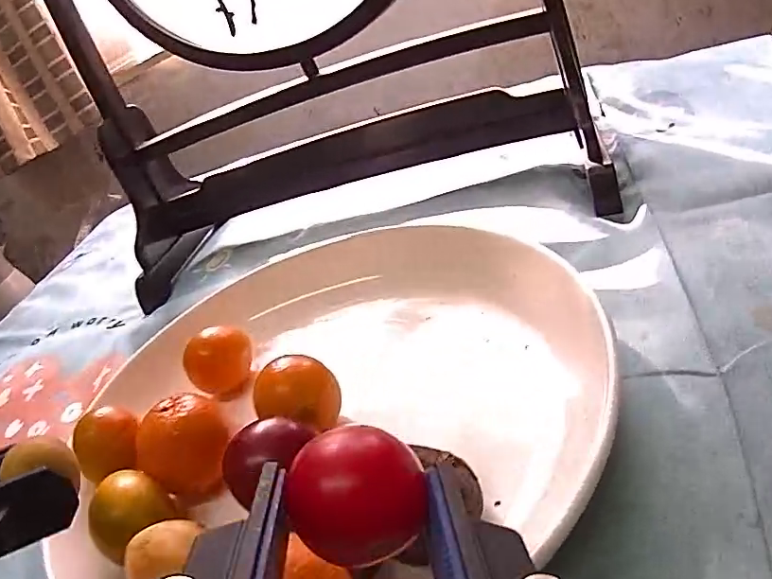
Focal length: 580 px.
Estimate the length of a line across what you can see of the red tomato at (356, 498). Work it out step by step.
Actual size ≈ 2.9 cm
Edges: (333, 429), (377, 561)
Apparent size = √((377 − 333)² + (561 − 429)²) = 139 px
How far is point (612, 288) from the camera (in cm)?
26.0
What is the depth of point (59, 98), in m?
1.009
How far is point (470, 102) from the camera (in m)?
0.370
